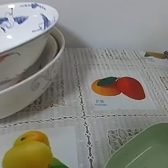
Input: For this image, determine the depth of the spot at 70,74. Answer in a sentence.
Output: By my estimate, the spot at 70,74 is 29.6 centimetres from the camera.
Input: Please identify which of the spot at 167,10 and the spot at 42,120 is nearest the camera. Answer in a sentence.
Output: Of the spot at 167,10 and the spot at 42,120, nearest the camera position is the spot at 42,120.
Input: How far off is the spot at 69,79 from whoever took this picture? Answer in a sentence.
Output: The spot at 69,79 appears at a camera distance of 28.4 centimetres.
